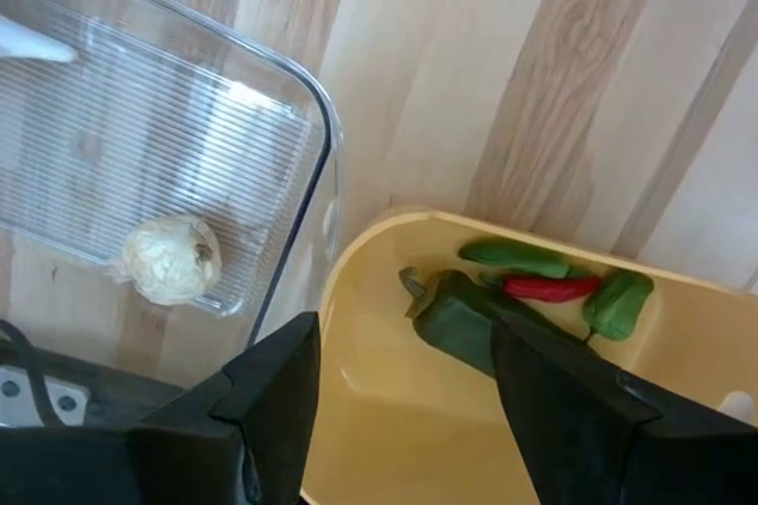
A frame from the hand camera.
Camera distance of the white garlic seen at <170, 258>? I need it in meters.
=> 0.20
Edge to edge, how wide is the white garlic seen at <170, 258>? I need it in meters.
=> 0.05
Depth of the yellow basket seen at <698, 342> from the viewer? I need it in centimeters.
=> 23
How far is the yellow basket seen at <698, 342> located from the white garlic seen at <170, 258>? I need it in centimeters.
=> 26
